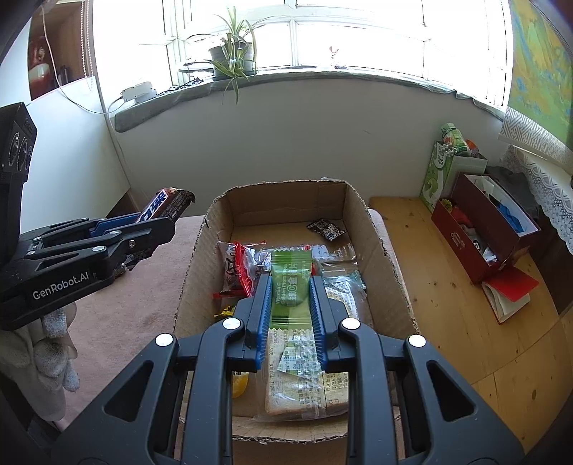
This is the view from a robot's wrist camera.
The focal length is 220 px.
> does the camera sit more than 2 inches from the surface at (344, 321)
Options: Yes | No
Yes
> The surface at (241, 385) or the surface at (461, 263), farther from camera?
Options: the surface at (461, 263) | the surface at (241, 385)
the surface at (461, 263)
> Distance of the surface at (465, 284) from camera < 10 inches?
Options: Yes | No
No
